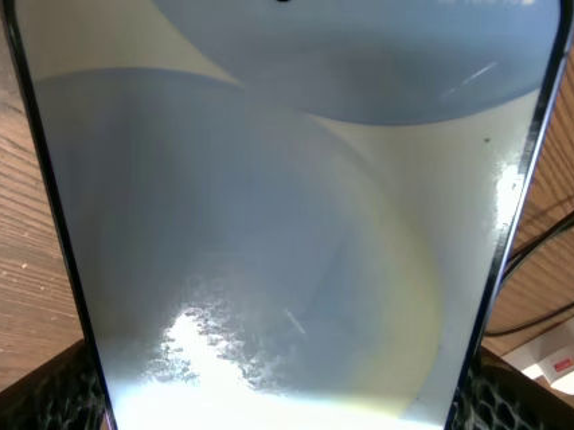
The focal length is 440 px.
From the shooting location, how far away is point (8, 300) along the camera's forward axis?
22.3 cm

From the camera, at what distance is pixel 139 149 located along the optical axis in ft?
0.216

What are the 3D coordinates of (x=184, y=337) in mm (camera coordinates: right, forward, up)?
(-19, 81, -23)

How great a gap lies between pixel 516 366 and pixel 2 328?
493 mm

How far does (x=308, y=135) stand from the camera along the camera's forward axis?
64 millimetres

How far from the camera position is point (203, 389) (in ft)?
0.284

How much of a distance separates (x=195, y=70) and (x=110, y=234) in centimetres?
3.1

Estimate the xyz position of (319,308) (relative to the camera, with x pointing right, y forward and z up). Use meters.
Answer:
(0.006, 0.077, -0.016)

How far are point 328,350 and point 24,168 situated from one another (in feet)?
0.487

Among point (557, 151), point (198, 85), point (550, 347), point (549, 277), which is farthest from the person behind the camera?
point (550, 347)

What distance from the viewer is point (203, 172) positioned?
0.067 m

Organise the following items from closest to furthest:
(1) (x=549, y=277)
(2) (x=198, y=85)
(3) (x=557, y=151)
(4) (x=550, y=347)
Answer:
(2) (x=198, y=85) < (3) (x=557, y=151) < (1) (x=549, y=277) < (4) (x=550, y=347)

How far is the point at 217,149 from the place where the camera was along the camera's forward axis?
0.215ft

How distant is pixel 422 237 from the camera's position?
7.1cm

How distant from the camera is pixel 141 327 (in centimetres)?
8.0

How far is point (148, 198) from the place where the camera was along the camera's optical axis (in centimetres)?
6.9

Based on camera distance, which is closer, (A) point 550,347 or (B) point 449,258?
(B) point 449,258

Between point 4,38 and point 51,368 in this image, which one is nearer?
point 51,368

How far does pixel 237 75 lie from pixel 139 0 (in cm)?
1.6

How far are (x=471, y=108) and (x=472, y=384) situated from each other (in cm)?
5.6

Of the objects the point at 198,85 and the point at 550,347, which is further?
the point at 550,347

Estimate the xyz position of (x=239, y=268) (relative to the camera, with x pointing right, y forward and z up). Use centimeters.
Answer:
(-0.8, 7.4, -0.9)
